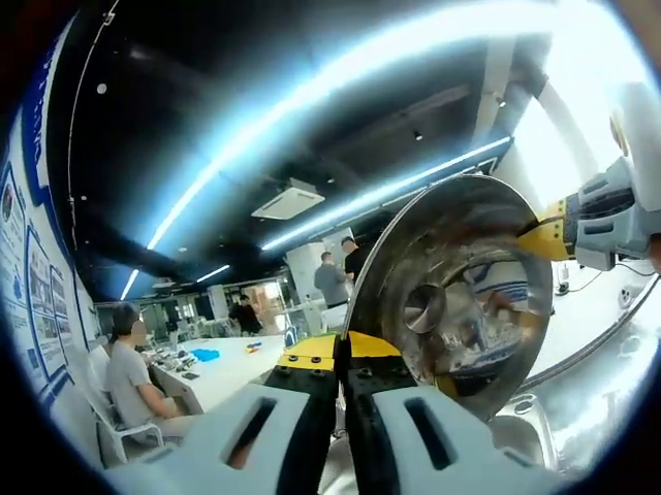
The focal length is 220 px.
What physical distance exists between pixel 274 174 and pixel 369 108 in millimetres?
1615

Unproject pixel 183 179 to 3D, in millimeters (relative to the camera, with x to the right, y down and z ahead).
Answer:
(-2060, -752, 2322)

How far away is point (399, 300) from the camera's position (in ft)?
0.473

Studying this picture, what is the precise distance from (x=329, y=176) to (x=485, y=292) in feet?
11.755

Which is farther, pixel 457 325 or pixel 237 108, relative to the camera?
pixel 237 108

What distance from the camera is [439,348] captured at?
5.75 inches

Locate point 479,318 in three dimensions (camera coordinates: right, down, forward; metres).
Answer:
(0.113, 0.065, 0.138)

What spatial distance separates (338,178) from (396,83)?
199.9 centimetres

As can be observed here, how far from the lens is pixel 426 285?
0.152 m

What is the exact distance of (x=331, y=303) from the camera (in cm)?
331.9

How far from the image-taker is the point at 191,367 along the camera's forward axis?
1.085 m

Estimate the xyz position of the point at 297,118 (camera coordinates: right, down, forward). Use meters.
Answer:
(-0.444, -1.332, 2.182)

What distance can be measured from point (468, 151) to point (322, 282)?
404.8 centimetres

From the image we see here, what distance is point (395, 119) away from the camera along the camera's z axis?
263.2 centimetres

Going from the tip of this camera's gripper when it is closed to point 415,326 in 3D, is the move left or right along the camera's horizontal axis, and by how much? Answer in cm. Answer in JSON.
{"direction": "right", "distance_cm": 6.2}

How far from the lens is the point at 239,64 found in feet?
4.339

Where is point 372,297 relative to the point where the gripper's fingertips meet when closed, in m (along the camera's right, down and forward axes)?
(0.024, -0.013, 0.006)

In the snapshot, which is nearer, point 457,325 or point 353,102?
point 457,325

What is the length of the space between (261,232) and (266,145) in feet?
8.259

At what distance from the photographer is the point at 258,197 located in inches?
132.57

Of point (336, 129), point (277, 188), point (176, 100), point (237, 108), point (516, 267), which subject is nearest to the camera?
point (516, 267)

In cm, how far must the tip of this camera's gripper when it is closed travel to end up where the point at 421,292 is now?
7.2

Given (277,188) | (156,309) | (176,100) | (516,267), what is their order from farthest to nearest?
(156,309)
(277,188)
(176,100)
(516,267)

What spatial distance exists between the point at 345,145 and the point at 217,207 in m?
2.223

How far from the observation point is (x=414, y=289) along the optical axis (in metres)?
0.149

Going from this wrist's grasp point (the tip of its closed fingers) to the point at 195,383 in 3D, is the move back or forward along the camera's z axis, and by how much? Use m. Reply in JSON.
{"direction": "forward", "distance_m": 0.702}

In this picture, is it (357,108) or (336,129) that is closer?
(357,108)
